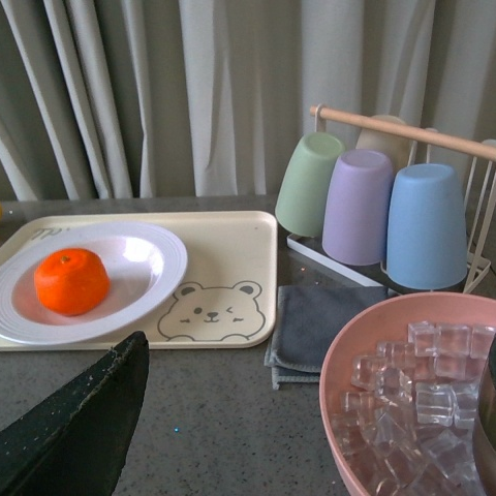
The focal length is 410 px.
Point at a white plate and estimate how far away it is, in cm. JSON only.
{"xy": [144, 257], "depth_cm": 52.4}
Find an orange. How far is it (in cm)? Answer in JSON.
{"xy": [72, 283], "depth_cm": 41.9}
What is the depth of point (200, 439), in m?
0.327
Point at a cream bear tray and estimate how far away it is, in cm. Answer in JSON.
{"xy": [228, 283], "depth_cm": 49.3}
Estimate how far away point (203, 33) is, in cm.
53.0
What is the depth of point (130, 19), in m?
0.530
